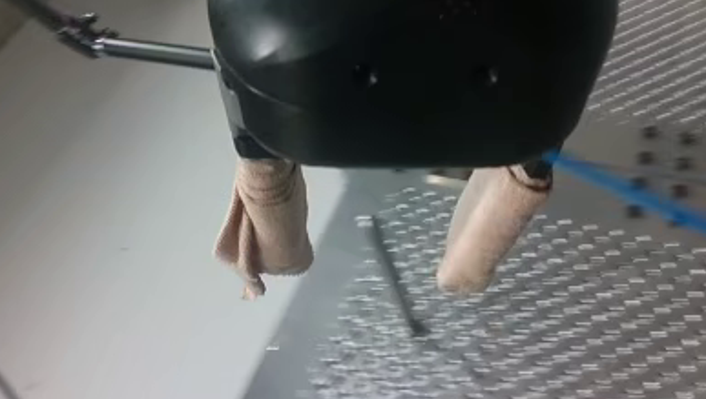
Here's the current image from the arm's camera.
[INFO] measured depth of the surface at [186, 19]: 2056 mm
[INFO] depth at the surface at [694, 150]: 484 mm
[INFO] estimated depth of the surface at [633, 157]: 493 mm
